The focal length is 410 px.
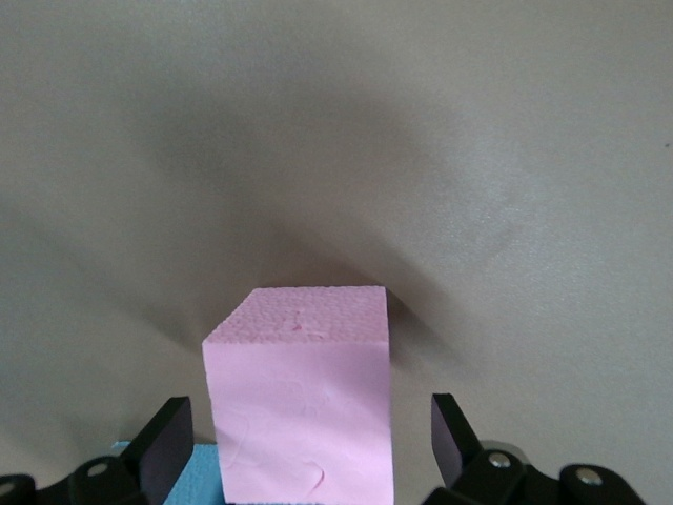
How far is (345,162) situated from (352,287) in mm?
54

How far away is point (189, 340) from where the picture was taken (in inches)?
7.69

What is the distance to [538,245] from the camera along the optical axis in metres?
0.171

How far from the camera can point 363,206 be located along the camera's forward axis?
174 mm

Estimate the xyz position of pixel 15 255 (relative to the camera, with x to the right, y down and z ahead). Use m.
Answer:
(-0.155, 0.000, 0.193)

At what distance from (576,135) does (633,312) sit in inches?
3.19

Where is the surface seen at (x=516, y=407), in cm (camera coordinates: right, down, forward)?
(8.3, 7.2, 18.9)

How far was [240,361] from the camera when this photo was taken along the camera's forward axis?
0.425ft

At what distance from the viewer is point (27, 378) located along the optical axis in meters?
0.208

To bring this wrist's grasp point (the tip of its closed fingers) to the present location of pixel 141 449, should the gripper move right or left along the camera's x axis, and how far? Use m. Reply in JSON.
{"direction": "left", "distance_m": 0.045}

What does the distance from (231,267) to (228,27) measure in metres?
0.100

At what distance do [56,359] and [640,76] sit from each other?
29.0 cm

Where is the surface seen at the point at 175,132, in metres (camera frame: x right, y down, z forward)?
(-0.070, -0.052, 0.173)

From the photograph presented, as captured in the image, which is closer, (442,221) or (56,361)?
(442,221)

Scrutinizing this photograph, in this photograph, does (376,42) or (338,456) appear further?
(376,42)

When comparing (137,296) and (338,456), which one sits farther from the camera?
(137,296)

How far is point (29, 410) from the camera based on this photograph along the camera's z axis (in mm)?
213

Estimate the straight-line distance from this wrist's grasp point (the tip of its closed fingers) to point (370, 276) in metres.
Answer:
0.058

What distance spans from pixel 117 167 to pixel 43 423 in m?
0.146

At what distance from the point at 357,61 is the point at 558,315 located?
13.7 cm

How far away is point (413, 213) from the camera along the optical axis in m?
0.172

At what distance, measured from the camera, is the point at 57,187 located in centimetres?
18.3

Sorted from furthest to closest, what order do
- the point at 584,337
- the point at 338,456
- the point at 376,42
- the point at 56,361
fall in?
the point at 56,361
the point at 584,337
the point at 376,42
the point at 338,456

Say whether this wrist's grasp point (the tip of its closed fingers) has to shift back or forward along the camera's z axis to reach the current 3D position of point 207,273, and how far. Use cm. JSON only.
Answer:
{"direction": "forward", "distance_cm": 2.3}

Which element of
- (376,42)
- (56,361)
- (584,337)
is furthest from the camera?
(56,361)

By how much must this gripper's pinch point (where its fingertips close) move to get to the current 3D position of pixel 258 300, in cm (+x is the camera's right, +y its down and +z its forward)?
(-2.3, -4.1, 0.6)

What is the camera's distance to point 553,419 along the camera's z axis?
18.9 cm
